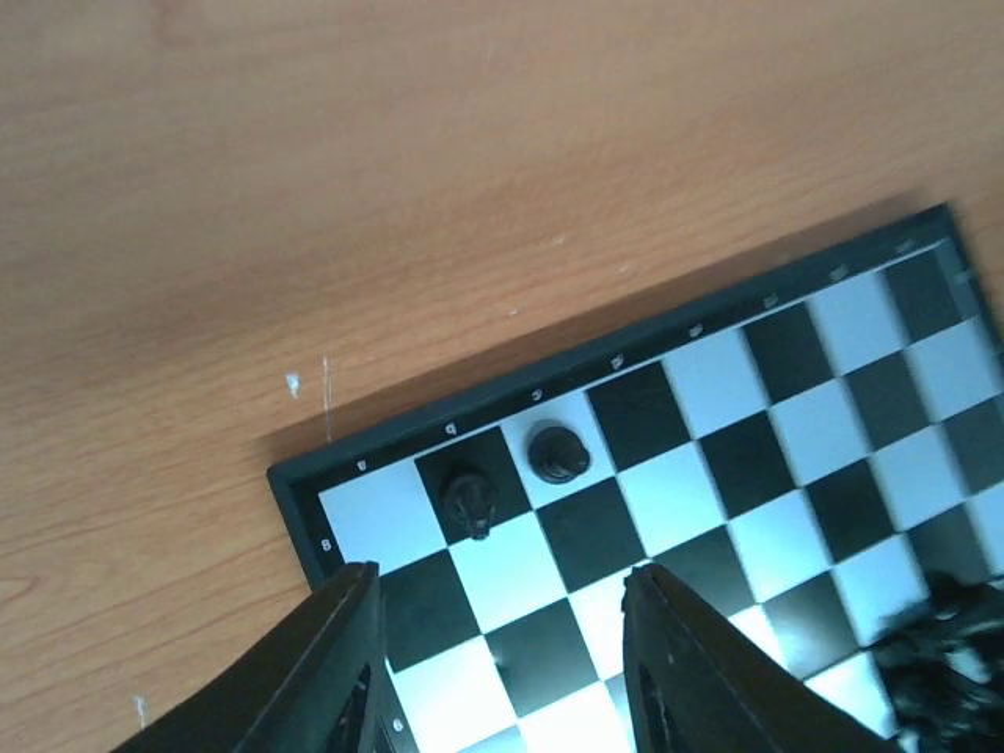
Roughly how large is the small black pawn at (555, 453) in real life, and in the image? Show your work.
Physical size ≈ 1.9 cm
Endpoints: (541, 432), (573, 479)
Size in the image = √((573 - 541)² + (479 - 432)²) = 57 px
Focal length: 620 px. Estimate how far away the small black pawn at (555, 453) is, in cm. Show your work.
Distance = focal length × physical size / size in the image = 620 × 1.9 / 57 = 20.7 cm
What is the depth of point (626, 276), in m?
0.24
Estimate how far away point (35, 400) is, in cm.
20.5
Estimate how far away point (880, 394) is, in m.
0.23
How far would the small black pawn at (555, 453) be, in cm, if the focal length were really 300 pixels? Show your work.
Distance = focal length × physical size / size in the image = 300 × 1.9 / 57 = 10.0 cm
